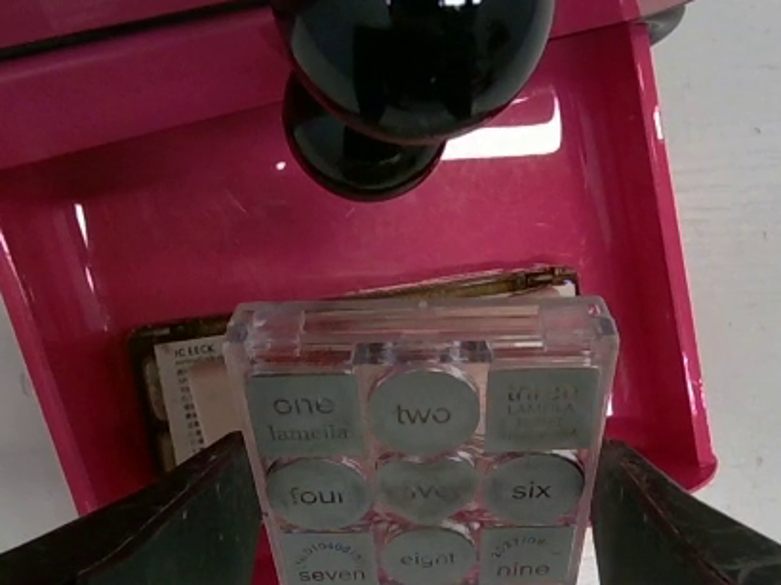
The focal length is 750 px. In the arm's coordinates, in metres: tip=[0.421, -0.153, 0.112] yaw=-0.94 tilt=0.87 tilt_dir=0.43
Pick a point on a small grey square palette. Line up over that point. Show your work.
Small grey square palette: pixel (423, 435)
Spot straight below the gripper: (427, 455)
Offset right in the picture ≈ -0.005 m
Offset up in the picture ≈ 0.007 m
Picture right, in the arm's axes = (cos(yaw), sin(yaw)) = (cos(-0.94), sin(-0.94)) = (0.590, -0.808)
Picture up, in the arm's axes = (-sin(yaw), cos(yaw)) = (0.808, 0.590)
Move = offset right × picture right + offset up × picture up = -0.005 × (0.590, -0.808) + 0.007 × (0.808, 0.590) = (0.003, 0.008) m
Goal = tip + move = (0.421, -0.153) + (0.003, 0.008) = (0.424, -0.145) m
Distance to move = √(0.003² + 0.008²) = 0.009 m
Lined up before moving (within 0.02 m)? 0.009 < 0.02, so yes
